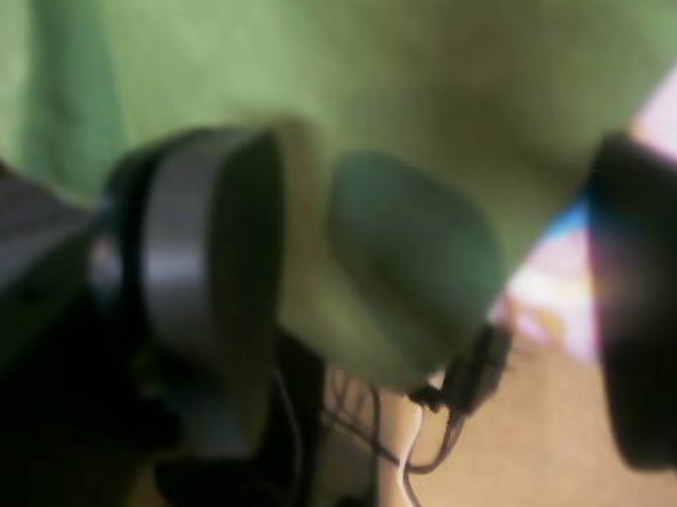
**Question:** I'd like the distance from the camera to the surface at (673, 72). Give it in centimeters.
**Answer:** 10.4 centimeters

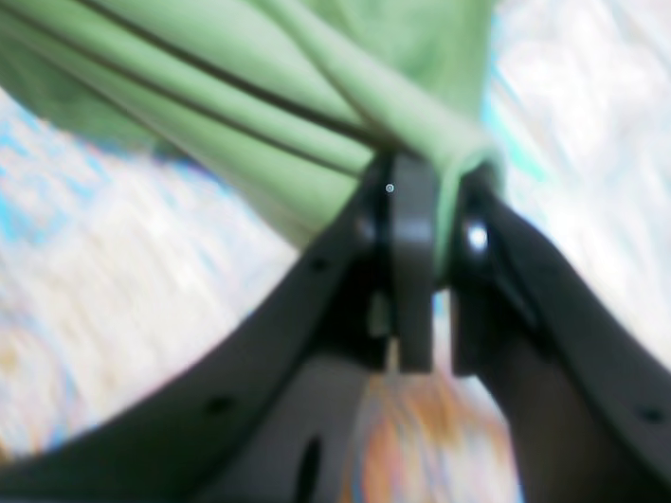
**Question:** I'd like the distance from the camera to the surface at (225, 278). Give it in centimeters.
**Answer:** 30.2 centimeters

